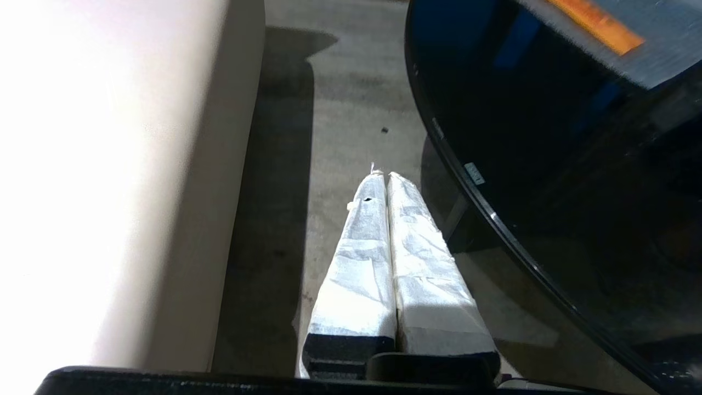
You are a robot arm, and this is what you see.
Input: Which is closer: the spot at x=496, y=22, the spot at x=85, y=173?
a) the spot at x=496, y=22
b) the spot at x=85, y=173
Output: b
Input: distance camera the spot at x=257, y=322
a) 40.5 cm
b) 67.4 cm
c) 24.3 cm
d) 112.1 cm
Output: b
Input: Which is at a greater distance from the camera, the spot at x=237, y=159 or the spot at x=664, y=360?
a) the spot at x=664, y=360
b) the spot at x=237, y=159
Output: b
Input: I want to know how far the spot at x=389, y=83 is from the camera.
a) 104.5 cm
b) 52.7 cm
Output: a
Input: Estimate the distance between the camera and the spot at x=556, y=142.
a) 27.8 cm
b) 39.2 cm
c) 19.7 cm
d) 55.2 cm
Output: b
Input: How far does the spot at x=496, y=22 sit from the spot at x=85, y=173?
a) 108.3 cm
b) 52.2 cm
Output: b
